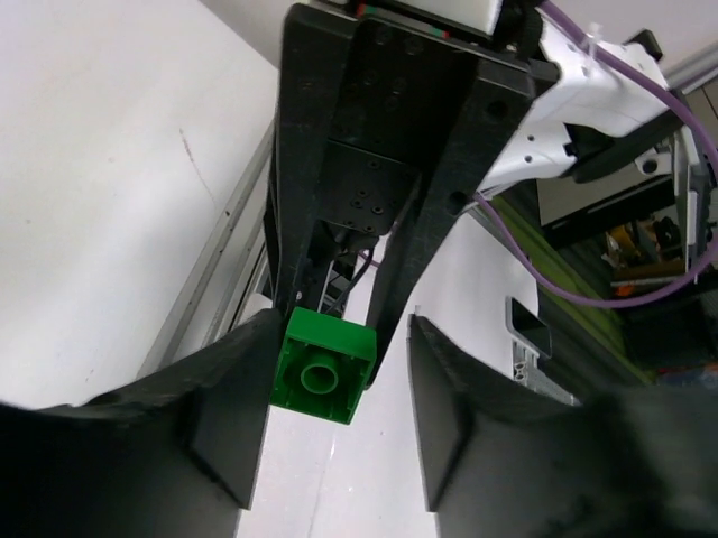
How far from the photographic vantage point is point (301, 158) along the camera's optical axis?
15.0cm

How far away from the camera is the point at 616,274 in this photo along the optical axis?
429.1 centimetres

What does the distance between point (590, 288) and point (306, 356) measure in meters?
4.109

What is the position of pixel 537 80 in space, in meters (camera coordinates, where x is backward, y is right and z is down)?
(-0.269, 0.110, -0.119)

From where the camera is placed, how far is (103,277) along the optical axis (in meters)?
0.388

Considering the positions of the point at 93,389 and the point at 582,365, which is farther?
the point at 582,365

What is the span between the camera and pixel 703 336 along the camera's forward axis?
11.544 ft

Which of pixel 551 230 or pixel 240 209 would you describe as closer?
pixel 240 209

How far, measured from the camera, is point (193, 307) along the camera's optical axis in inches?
17.30

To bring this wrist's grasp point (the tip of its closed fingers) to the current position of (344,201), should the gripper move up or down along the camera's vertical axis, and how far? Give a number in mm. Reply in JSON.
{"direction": "up", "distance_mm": 49}

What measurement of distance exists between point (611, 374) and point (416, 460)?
3.453m

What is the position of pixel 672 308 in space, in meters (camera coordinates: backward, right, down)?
(-3.754, 2.701, 0.308)

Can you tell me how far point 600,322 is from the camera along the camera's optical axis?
3629mm

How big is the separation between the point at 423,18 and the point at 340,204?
0.084 metres

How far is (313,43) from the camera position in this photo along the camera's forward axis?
0.428 feet

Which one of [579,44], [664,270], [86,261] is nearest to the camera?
[579,44]

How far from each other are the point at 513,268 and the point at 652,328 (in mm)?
3674

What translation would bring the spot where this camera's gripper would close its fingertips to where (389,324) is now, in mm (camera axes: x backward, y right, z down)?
(-20, 18, 3)

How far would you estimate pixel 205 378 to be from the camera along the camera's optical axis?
8.8 centimetres

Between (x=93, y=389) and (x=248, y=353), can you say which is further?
(x=93, y=389)

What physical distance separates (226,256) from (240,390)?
405 mm

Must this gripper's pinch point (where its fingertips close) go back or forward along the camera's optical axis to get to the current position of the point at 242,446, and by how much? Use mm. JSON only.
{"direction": "back", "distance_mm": 43}

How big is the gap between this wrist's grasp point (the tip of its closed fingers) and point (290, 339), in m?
0.019

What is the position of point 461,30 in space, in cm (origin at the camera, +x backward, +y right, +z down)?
(-14.6, 3.4, -8.1)

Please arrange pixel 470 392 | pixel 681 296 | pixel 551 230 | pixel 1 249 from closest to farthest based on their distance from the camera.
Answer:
pixel 470 392
pixel 1 249
pixel 551 230
pixel 681 296

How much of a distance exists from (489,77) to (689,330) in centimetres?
441.2

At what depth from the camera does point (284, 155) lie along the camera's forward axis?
0.150 m
